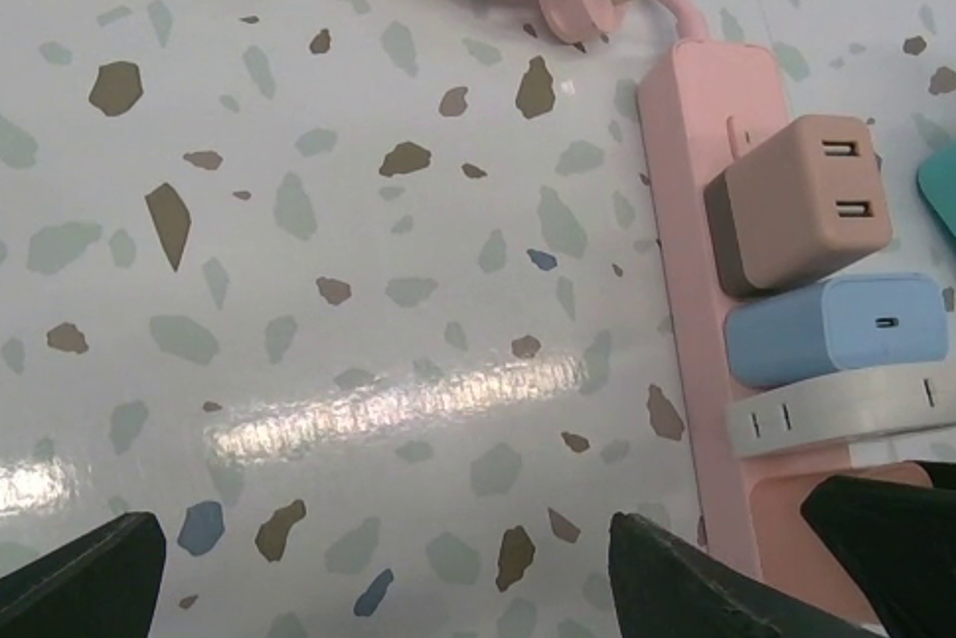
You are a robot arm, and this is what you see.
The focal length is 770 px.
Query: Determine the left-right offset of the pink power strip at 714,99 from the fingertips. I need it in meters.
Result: right: 0.108
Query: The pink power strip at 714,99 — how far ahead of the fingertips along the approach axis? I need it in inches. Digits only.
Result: 6.7
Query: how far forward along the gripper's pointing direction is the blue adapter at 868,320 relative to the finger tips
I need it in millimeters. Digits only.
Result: 73
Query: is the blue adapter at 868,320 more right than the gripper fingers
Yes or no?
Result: Yes
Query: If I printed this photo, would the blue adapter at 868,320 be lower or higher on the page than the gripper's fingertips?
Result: Higher
